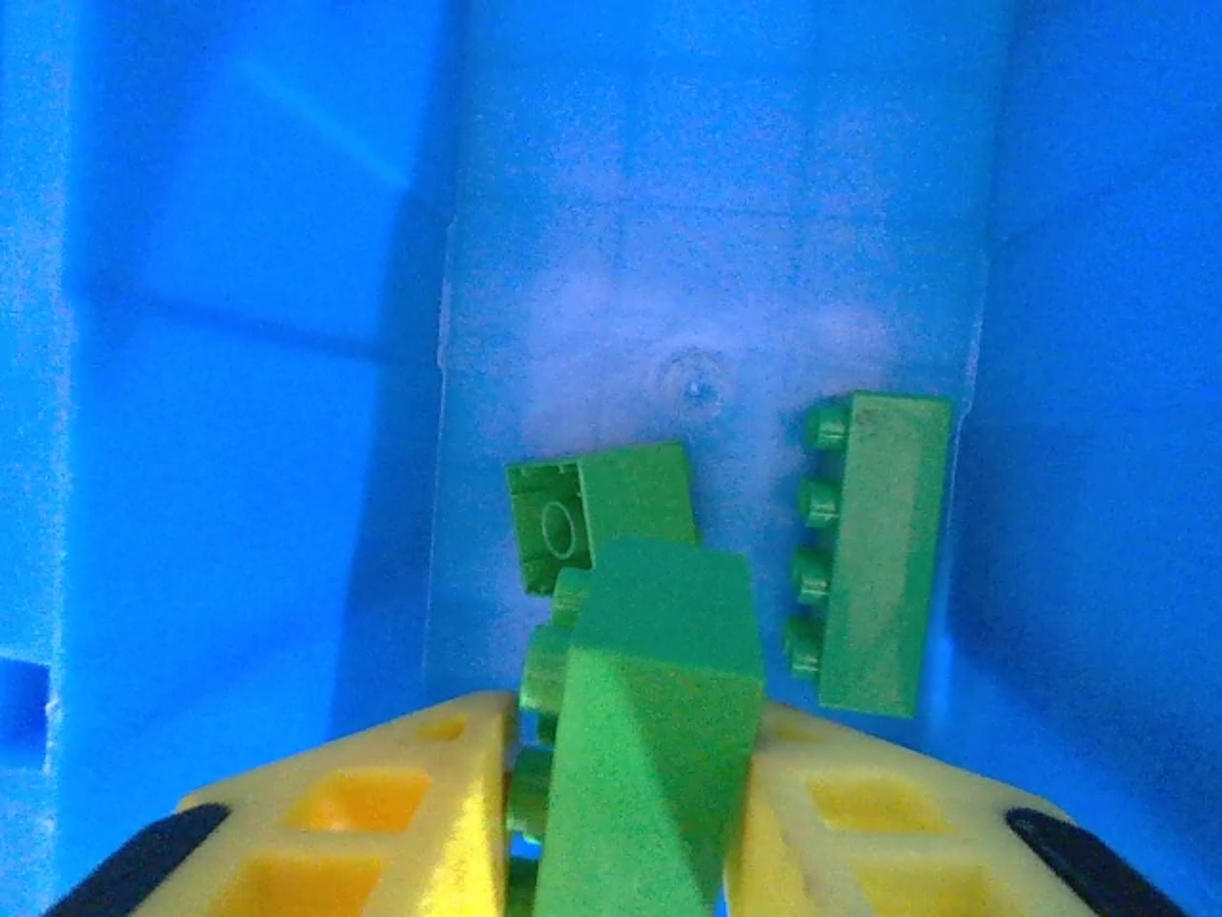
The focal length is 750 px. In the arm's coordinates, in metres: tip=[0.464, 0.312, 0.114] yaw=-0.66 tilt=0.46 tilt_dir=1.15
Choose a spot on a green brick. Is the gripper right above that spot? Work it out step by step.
Green brick: pixel (650, 669)
Going straight down, the gripper lands at: (618, 727)
Gap right in the picture ≈ 0.005 m
Gap up in the picture ≈ 0.014 m
Picture right, in the arm's axes = (cos(yaw), sin(yaw)) = (cos(-0.66), sin(-0.66)) = (0.790, -0.613)
Picture up, in the arm's axes = (-sin(yaw), cos(yaw)) = (0.613, 0.790)
Move = gap right × picture right + gap up × picture up = 0.005 × (0.790, -0.613) + 0.014 × (0.613, 0.790) = (0.013, 0.008) m
Goal = tip + move = (0.464, 0.312) + (0.013, 0.008) = (0.477, 0.320) m
Distance to move = √(0.013² + 0.008²) = 0.015 m
Lined up (within 0.02 m)? 0.015 < 0.02, so yes
